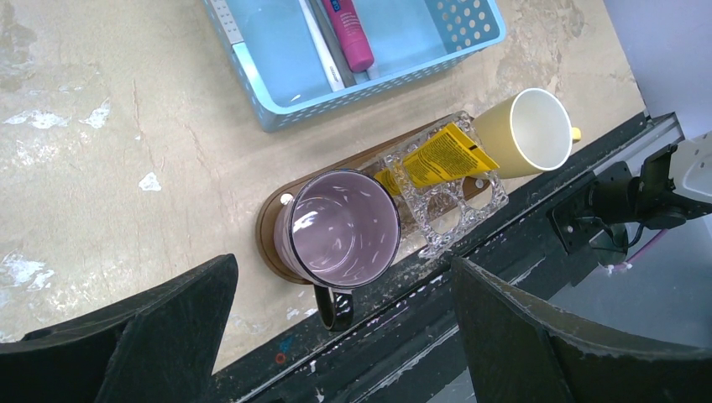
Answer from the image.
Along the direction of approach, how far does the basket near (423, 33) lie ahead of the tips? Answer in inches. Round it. 15 inches
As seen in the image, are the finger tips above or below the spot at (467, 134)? below
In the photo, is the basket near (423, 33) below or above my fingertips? above
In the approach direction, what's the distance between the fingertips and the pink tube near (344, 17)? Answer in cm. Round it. 33 centimeters
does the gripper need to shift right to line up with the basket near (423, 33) yes
